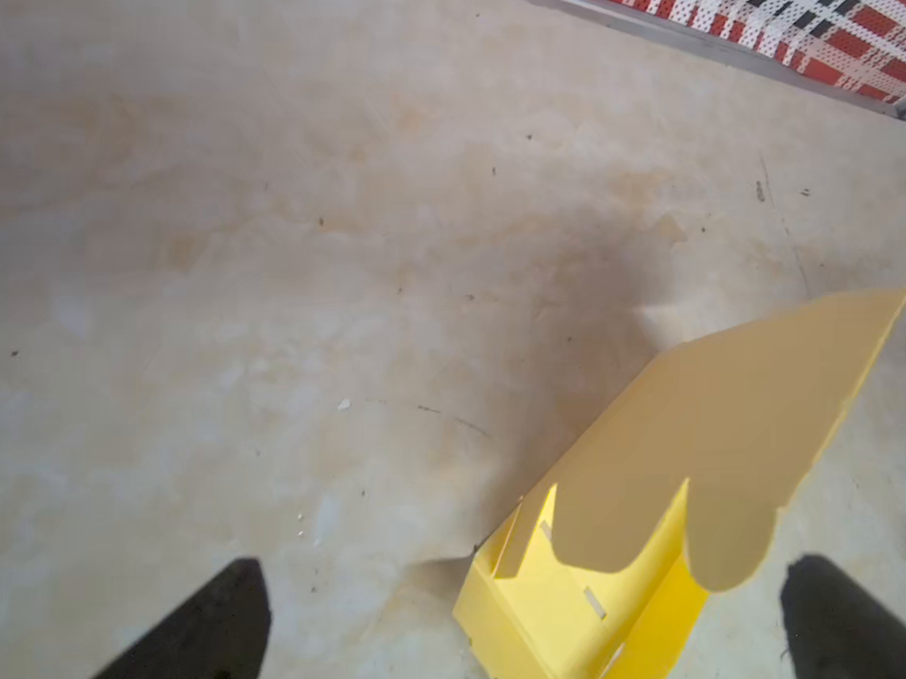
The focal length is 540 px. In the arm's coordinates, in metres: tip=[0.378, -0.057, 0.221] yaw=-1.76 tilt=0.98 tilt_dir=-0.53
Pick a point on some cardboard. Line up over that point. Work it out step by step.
Cardboard: at (646, 522)
Spot straight below the gripper: (329, 569)
Offset right in the image ≈ 0.104 m
Offset up in the image ≈ 0.016 m
Image right, in the arm's axes = (cos(yaw), sin(yaw)) = (cos(-1.76), sin(-1.76)) = (-0.188, -0.982)
Image up, in the arm's axes = (-sin(yaw), cos(yaw)) = (0.982, -0.188)
Move = offset right × image right + offset up × image up = 0.104 × (-0.188, -0.982) + 0.016 × (0.982, -0.188) = (-0.004, -0.105) m
Target = tip + move = (0.378, -0.057) + (-0.004, -0.105) = (0.374, -0.162) m
Length of the move = √((-0.004)² + (-0.105)²) = 0.105 m
Lined up before the move (within 0.02 m)? 0.105 ≥ 0.02, so no
